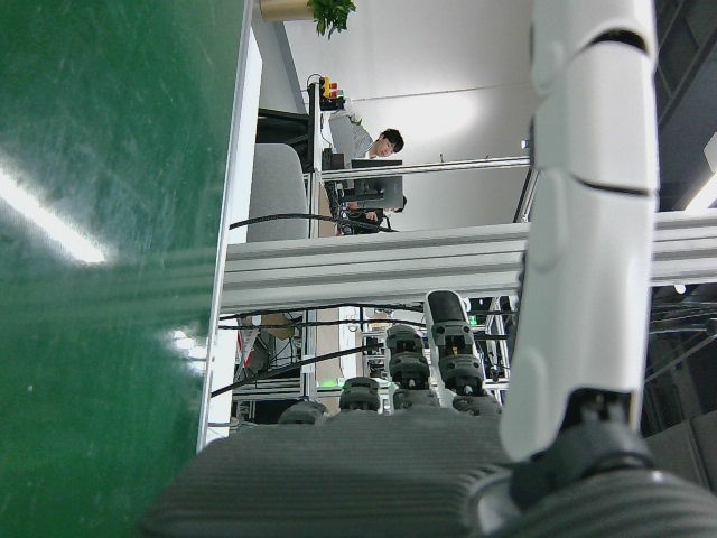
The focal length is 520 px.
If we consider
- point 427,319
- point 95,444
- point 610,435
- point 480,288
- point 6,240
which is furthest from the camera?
point 480,288

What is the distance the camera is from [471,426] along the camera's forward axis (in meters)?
0.09

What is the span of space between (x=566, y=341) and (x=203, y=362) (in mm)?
255

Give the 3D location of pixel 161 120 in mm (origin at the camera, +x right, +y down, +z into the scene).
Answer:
(-97, -75, 255)

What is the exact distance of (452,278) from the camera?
45.4 cm

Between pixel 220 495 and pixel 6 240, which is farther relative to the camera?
pixel 6 240

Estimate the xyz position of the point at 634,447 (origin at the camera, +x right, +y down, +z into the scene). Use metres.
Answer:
(0.032, 0.020, 0.060)

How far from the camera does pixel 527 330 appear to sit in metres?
0.07

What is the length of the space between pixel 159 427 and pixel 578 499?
0.699ft

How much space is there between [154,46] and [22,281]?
5.79 inches

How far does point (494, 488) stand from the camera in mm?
74

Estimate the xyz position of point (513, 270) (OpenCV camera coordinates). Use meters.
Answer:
(0.133, -0.002, 0.450)

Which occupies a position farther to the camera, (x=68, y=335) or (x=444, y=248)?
(x=444, y=248)

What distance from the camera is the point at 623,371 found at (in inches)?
2.41

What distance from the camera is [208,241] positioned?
0.31m

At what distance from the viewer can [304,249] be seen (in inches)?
18.37

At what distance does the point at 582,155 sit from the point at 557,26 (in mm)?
20

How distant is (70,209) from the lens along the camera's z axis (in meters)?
0.18

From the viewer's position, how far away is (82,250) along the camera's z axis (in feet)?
0.60

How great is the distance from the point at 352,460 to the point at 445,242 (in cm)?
39.2

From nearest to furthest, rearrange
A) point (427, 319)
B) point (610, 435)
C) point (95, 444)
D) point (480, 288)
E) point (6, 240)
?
point (610, 435) → point (6, 240) → point (95, 444) → point (427, 319) → point (480, 288)

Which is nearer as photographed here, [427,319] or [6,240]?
[6,240]

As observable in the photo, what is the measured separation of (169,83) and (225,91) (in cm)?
9.8
